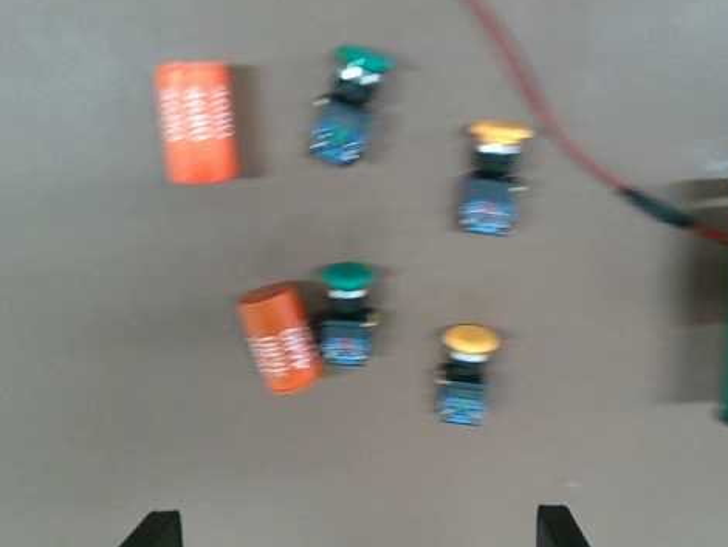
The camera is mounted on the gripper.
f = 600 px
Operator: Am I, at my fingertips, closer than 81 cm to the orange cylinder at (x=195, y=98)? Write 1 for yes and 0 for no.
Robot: 1
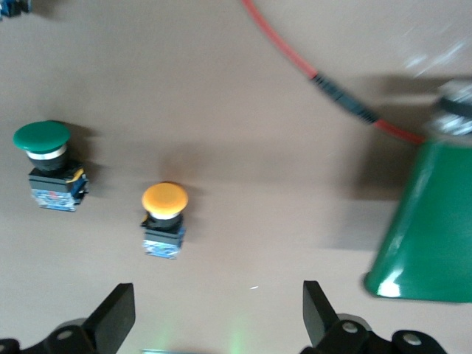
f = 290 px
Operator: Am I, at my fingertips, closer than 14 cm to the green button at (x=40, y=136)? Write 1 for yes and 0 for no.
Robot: 0
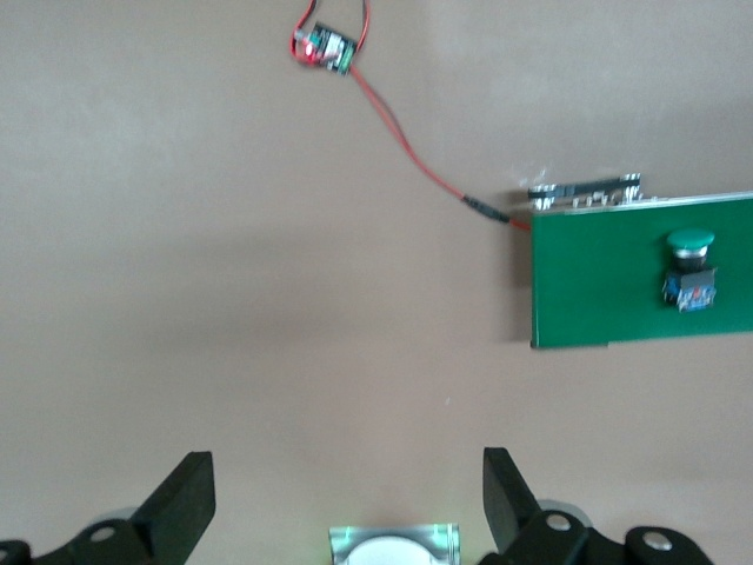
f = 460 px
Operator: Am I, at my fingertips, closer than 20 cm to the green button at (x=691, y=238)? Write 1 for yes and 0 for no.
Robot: 0
